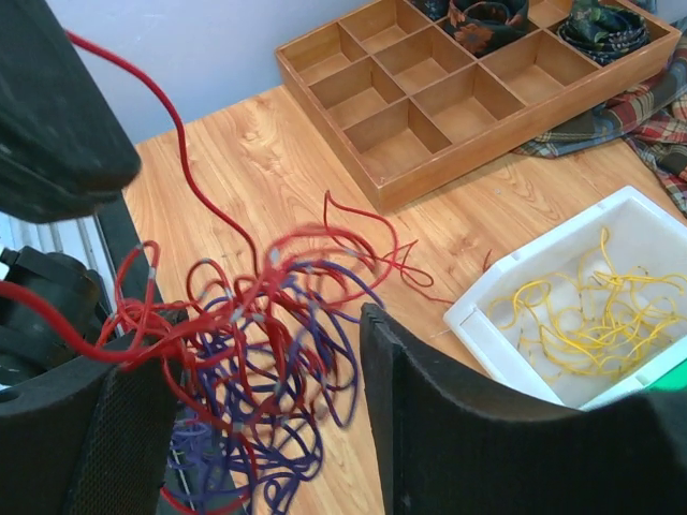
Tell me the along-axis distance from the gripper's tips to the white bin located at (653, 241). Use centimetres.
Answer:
The gripper's remaining advance to be level with the white bin located at (653, 241) is 16.5 cm.
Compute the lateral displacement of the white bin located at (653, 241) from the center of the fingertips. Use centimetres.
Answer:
Measured left/right from the fingertips, the white bin located at (653, 241) sits 29.4 cm right.
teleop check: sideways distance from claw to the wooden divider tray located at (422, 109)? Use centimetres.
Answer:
The arm's lateral step to align the jaws with the wooden divider tray located at (422, 109) is 13.9 cm right.
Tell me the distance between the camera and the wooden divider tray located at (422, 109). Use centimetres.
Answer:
The z-distance from the camera to the wooden divider tray located at (422, 109) is 47.9 cm.
